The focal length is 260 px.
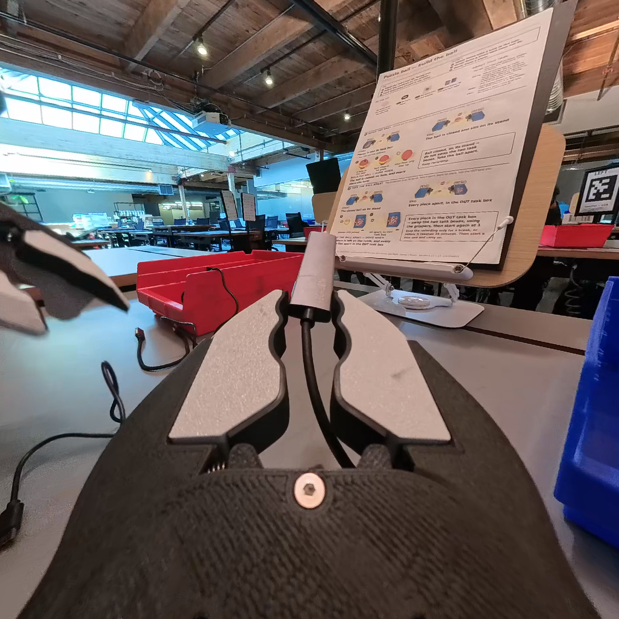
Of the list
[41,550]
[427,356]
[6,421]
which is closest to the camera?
[427,356]

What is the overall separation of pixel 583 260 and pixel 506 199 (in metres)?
1.312

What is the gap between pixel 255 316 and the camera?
10.6 centimetres

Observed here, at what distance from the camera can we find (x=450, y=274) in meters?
0.365

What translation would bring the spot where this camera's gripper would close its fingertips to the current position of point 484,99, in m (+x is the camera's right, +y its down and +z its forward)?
(0.276, -0.324, 0.265)

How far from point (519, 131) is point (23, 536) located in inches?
25.11

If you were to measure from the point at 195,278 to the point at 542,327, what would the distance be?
545 mm

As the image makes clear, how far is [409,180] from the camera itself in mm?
447

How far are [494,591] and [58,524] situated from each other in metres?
0.231

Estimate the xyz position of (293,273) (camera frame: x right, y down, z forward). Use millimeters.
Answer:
(-32, -74, 536)

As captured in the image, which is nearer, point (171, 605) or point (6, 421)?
point (171, 605)

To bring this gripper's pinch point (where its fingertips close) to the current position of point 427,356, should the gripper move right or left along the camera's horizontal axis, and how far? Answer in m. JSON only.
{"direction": "right", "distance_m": 0.039}

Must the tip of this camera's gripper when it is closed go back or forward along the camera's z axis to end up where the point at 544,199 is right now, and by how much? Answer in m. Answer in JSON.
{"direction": "forward", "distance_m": 0.188}

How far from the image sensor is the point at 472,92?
0.426 m

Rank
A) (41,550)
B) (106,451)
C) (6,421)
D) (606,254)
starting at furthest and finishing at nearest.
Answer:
1. (606,254)
2. (6,421)
3. (41,550)
4. (106,451)

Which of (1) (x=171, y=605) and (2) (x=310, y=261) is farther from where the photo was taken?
(2) (x=310, y=261)

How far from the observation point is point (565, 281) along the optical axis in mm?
1587

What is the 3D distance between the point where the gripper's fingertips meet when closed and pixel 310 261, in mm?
28

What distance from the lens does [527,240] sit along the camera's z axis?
333 millimetres

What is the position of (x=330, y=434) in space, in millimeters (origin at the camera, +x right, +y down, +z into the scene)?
(8, 47, 97)

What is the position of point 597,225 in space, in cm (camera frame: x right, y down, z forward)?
(134.3, -39.1, 121.0)

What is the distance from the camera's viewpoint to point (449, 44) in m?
3.961

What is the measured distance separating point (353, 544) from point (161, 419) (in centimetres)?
5.2

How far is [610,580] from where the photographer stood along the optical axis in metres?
0.127

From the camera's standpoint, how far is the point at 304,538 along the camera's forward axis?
44mm

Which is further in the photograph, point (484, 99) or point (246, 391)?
point (484, 99)

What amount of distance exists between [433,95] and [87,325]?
754 millimetres
